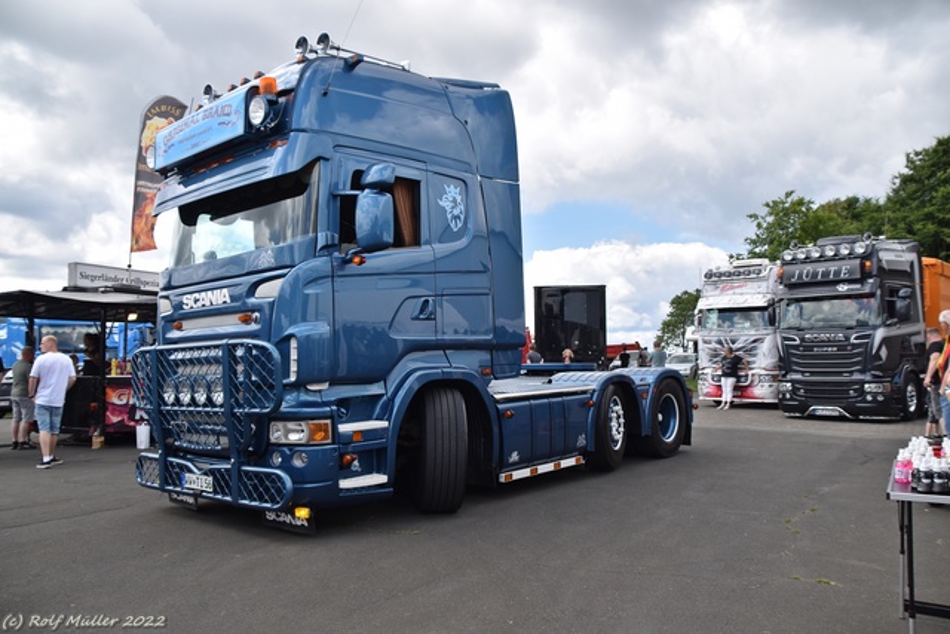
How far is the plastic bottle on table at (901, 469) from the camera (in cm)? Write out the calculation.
Edge pixels: (904, 449), (901, 484)
Actual span ~ 18.4 cm
Span in pixels = sqrt((904 - 901)**2 + (484 - 449)**2) = 35 px
Focal length ~ 740 px
Depth = focal length * actual span / span in pixels = 740 * 18.4 / 35 = 389.0 cm
